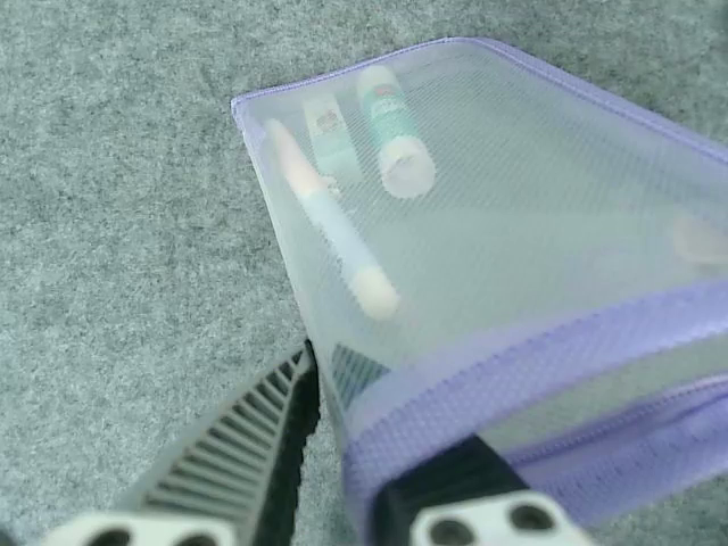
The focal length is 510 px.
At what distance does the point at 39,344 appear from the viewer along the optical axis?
0.253 metres

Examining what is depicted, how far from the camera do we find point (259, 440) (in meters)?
0.093

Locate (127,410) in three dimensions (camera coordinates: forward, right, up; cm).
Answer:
(25.5, -11.5, -6.7)

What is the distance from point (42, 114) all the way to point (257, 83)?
0.345ft

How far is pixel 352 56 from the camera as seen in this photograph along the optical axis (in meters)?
0.253

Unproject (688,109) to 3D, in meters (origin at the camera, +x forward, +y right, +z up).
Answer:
(0.258, 0.164, 0.082)

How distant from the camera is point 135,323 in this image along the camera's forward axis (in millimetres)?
254

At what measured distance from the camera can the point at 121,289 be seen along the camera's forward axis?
9.97 inches

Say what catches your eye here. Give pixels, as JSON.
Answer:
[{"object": "green-and-white glue stick", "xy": [389, 130]}, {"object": "small tube", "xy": [331, 138]}, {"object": "pouch wall", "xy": [512, 216]}, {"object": "pale pen", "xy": [331, 223]}]

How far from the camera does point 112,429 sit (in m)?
0.255

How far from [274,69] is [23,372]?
193mm

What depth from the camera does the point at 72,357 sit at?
0.832ft

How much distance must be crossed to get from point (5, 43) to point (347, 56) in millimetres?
167

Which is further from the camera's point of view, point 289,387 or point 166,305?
point 166,305

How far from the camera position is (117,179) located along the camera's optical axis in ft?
0.826

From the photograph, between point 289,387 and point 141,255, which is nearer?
point 289,387

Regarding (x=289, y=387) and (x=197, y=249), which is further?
(x=197, y=249)

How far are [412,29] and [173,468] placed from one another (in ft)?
0.770
